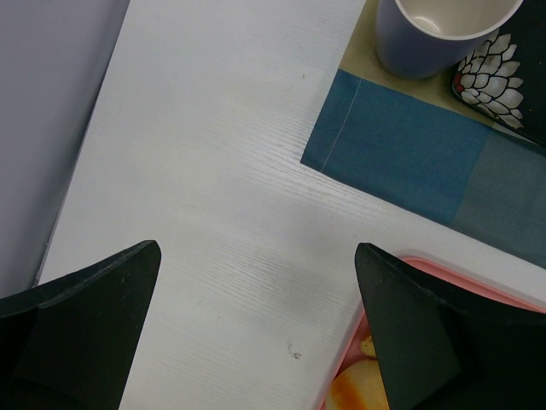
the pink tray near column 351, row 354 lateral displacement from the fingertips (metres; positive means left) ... -0.08
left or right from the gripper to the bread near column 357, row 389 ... right
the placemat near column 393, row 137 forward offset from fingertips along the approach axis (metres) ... 0.16
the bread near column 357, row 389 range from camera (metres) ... 0.28
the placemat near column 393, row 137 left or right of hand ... right
